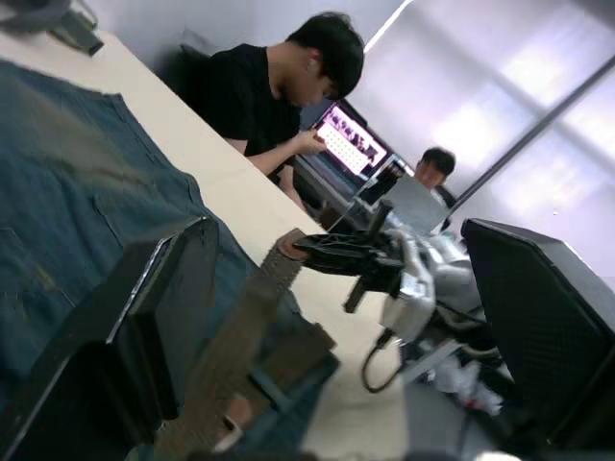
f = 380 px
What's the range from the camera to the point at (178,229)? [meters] I'd estimate 0.08 meters.
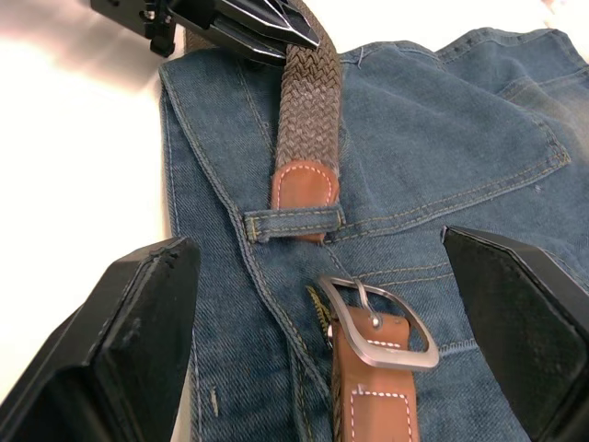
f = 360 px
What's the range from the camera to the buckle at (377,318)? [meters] I'd estimate 0.13 meters.
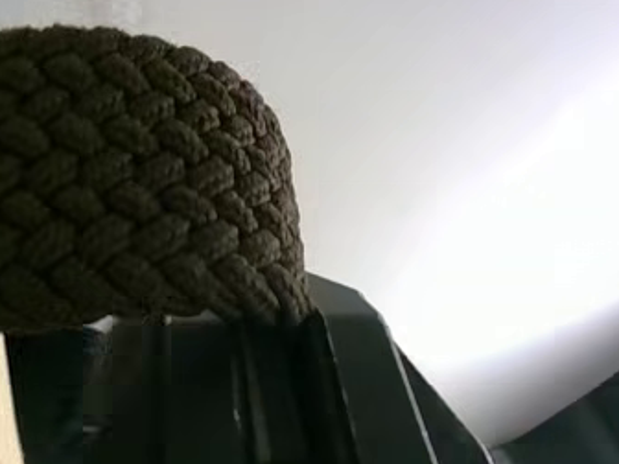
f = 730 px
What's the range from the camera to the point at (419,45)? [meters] I'd estimate 0.89 meters.
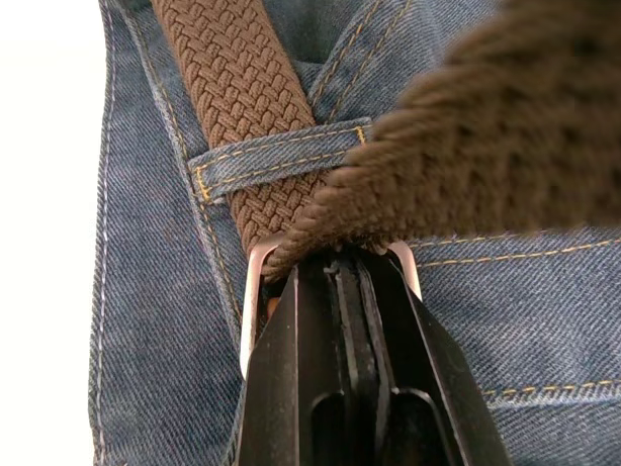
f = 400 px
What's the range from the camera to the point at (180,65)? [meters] I'd estimate 0.12 meters.
